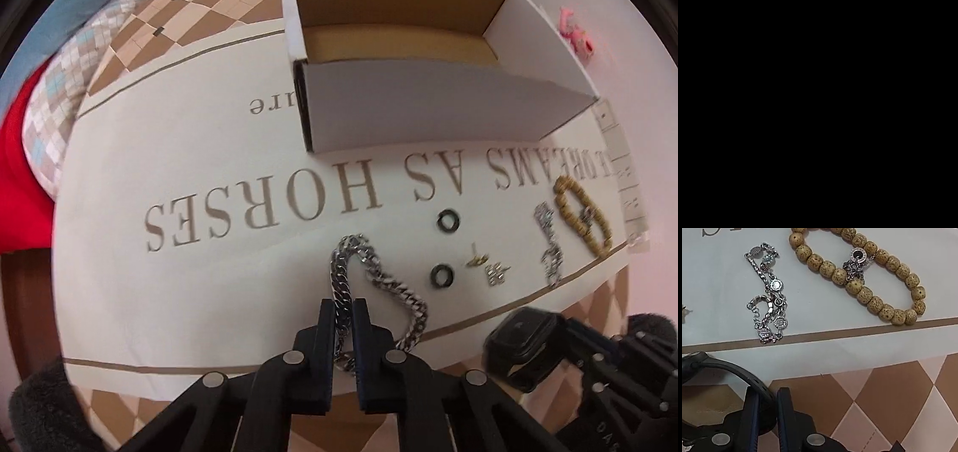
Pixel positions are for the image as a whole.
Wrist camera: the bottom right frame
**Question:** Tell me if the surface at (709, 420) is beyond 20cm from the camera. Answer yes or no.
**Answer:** no

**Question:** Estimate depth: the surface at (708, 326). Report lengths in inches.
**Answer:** Somewhere near 5.0in.

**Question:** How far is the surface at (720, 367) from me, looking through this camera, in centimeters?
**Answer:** Around 11.5cm.

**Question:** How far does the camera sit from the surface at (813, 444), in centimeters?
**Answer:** 7.6cm.

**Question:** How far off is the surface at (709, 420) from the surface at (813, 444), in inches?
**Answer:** I'd say 3.2in.

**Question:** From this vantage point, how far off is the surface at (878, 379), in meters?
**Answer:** Approximately 0.140m.

